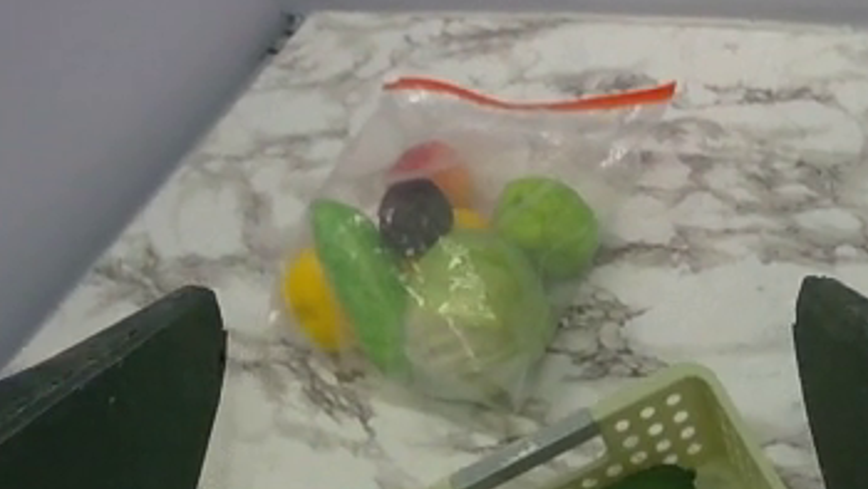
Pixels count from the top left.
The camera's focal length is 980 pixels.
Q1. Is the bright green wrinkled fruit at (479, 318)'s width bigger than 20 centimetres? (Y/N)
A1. N

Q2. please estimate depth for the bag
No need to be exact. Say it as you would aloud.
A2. sixty-two centimetres

